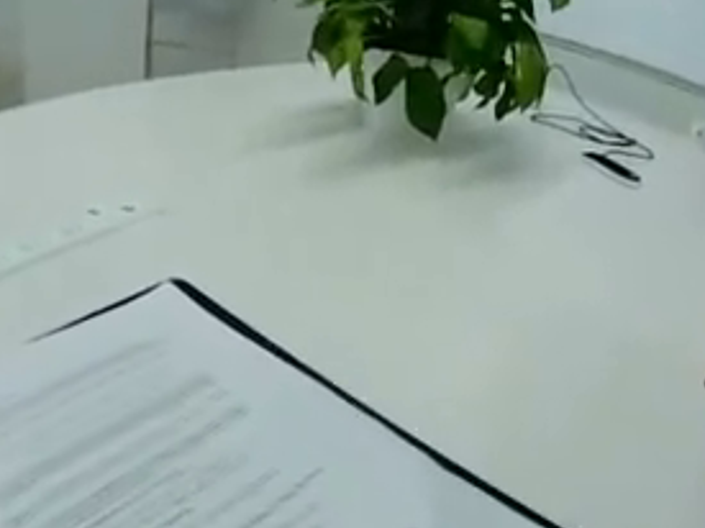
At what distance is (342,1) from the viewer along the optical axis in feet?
2.37

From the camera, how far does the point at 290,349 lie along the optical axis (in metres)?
0.33

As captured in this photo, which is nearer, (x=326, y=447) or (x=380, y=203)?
(x=326, y=447)

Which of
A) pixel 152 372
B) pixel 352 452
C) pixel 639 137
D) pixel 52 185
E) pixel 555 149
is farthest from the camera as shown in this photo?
pixel 639 137

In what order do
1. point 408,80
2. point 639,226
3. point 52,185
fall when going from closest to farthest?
point 52,185 < point 639,226 < point 408,80

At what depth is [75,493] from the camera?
20.4 centimetres

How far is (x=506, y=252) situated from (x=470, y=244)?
0.113ft

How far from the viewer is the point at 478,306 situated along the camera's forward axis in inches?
15.62

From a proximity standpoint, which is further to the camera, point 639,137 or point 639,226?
point 639,137

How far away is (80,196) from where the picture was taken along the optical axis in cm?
50.1

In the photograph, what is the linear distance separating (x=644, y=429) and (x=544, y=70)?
60.3cm

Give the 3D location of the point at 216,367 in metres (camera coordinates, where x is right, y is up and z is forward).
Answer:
(-0.076, -0.057, 0.292)

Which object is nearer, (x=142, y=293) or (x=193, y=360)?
(x=193, y=360)

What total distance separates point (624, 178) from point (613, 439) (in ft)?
2.15

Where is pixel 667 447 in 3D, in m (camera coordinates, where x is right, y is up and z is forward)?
(0.194, -0.109, 0.278)

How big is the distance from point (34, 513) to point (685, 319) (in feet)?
1.67

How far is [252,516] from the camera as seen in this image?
0.21 metres

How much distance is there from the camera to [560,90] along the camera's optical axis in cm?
161.0

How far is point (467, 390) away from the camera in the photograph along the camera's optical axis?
0.31m

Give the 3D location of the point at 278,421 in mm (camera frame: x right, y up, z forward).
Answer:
(-38, -78, 261)

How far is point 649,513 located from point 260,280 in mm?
300

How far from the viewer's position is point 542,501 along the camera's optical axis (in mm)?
240

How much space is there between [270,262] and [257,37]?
2.94 m
